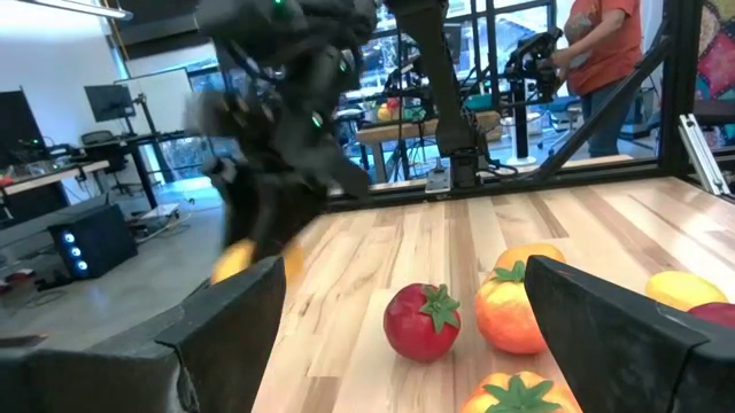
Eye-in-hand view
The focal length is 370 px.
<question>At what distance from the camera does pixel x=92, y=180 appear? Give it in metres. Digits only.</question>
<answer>3.42</answer>
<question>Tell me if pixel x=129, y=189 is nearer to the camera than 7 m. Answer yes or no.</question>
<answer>yes</answer>
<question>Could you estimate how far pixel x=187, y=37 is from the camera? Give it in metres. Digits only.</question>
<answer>4.40</answer>
